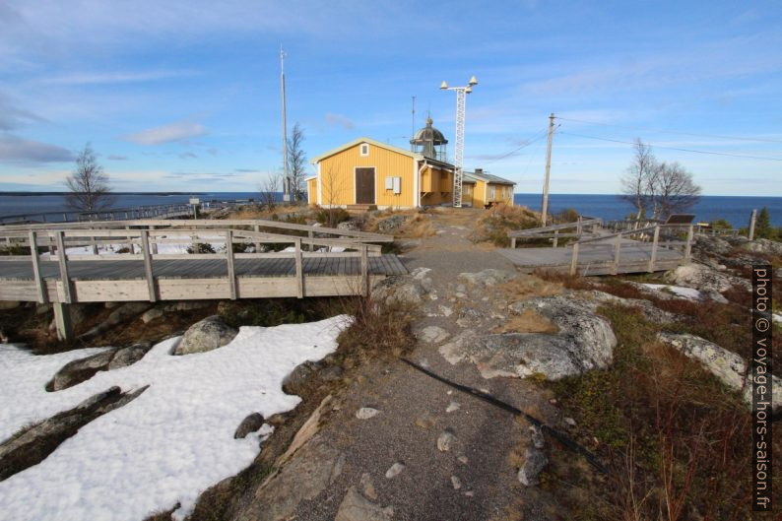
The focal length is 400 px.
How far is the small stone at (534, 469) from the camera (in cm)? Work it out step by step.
Endpoints: (539, 450), (525, 485)
Physical span ≈ 34.9 cm
Span in the image = √((539 − 525)² + (485 − 450)²) = 38 px
Distance from the camera = focal length × physical span ÷ span in the image = 400 × 34.9 ÷ 38 = 367.4 cm
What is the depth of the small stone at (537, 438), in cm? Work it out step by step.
Endpoints: (534, 425), (540, 448)
Physical span ≈ 24.1 cm
Span in the image = √((540 − 534)² + (448 − 425)²) = 24 px
Distance from the camera = focal length × physical span ÷ span in the image = 400 × 24.1 ÷ 24 = 401.7 cm
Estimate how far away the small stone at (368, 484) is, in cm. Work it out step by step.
Endpoints: (362, 473), (374, 500)
Physical span ≈ 25.9 cm
Span in the image = √((374 − 362)² + (500 − 473)²) = 30 px
Distance from the camera = focal length × physical span ÷ span in the image = 400 × 25.9 ÷ 30 = 345.3 cm
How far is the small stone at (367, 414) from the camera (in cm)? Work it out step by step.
Endpoints: (355, 413), (379, 413)
Physical span ≈ 28.3 cm
Span in the image = 379 − 355 = 24 px
Distance from the camera = focal length × physical span ÷ span in the image = 400 × 28.3 ÷ 24 = 471.7 cm
